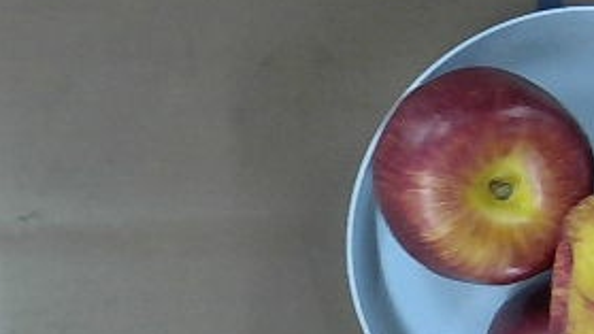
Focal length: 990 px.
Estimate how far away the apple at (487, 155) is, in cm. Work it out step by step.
Real size ≈ 7.2 cm
Edges: (426, 265), (530, 81)
Size in pixels = √((530 − 426)² + (265 − 81)²) = 211 px
Depth = focal length × real size ÷ size in pixels = 990 × 7.2 ÷ 211 = 33.8 cm
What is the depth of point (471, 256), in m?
0.337
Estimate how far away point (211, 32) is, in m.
0.392
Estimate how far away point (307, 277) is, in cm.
41.3
